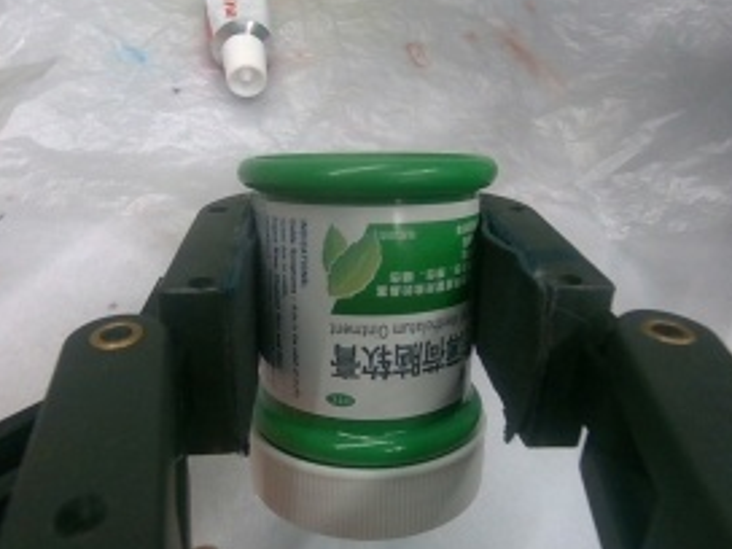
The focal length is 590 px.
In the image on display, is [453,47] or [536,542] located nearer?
[536,542]

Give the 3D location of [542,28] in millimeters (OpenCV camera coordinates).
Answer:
(74, -104, 252)

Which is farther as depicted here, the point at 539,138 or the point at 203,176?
the point at 539,138

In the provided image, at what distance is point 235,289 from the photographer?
6.8cm

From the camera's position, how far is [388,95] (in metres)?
0.215

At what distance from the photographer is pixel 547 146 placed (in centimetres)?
21.7

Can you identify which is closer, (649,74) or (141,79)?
(141,79)

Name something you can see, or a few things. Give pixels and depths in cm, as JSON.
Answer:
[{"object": "green jar", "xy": [367, 321], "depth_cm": 7.4}]

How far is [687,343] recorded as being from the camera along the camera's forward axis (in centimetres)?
6.4

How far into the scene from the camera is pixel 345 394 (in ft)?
0.253

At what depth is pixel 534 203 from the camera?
0.202 meters

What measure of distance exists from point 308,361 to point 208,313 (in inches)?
0.70

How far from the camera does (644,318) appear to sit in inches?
2.67

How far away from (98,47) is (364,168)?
173 mm

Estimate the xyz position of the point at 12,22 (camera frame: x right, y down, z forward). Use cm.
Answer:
(-12.4, -8.8, 19.7)

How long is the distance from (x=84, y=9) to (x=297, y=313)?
0.191 meters

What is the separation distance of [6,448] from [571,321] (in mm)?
63

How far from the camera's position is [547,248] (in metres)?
0.075
